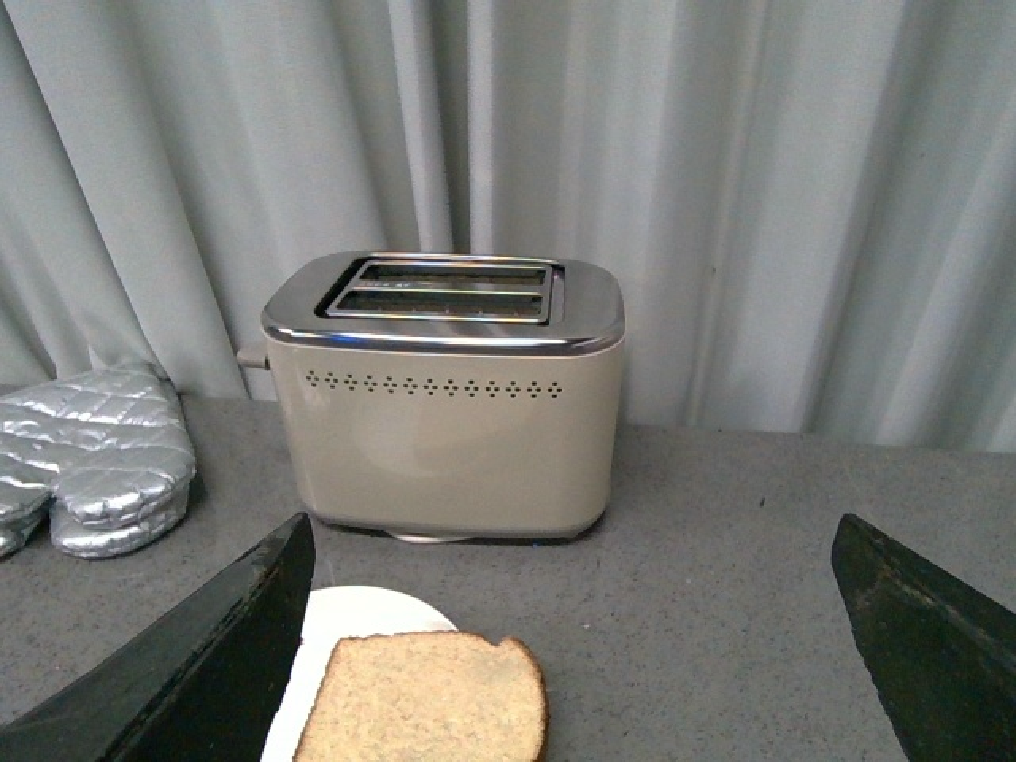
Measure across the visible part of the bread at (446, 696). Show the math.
Physical span ≈ 13.1 cm
Edges: (318, 696), (545, 696)
Span in the image = 545 - 318 = 227 px
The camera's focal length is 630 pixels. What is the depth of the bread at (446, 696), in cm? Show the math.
Distance from the camera = focal length * physical span / span in the image = 630 * 13.1 / 227 = 36.4 cm
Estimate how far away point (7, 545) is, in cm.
47.2
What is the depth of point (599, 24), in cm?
50.0
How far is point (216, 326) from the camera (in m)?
0.639
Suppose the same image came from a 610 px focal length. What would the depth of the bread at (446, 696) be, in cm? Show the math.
Distance from the camera = focal length * physical span / span in the image = 610 * 13.1 / 227 = 35.2 cm
